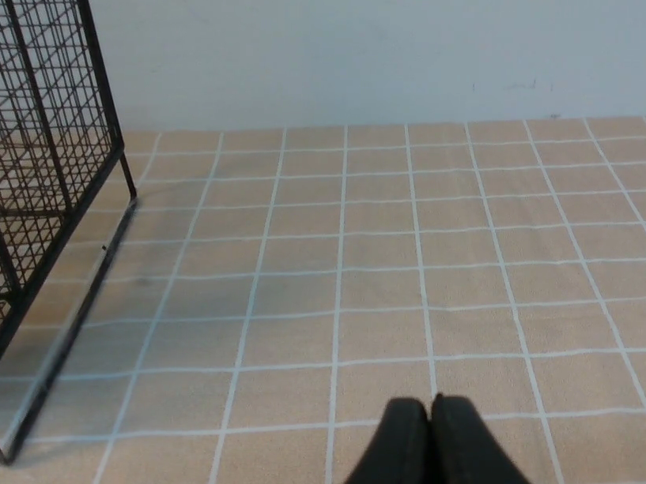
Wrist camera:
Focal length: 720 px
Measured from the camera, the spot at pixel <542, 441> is 12 in away.
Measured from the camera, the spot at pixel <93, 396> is 14 in away.
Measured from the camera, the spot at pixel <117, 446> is 13 in away.
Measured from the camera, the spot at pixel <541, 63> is 22 in away.
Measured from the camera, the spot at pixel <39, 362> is 15 in away.
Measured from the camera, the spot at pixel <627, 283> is 15 in away.
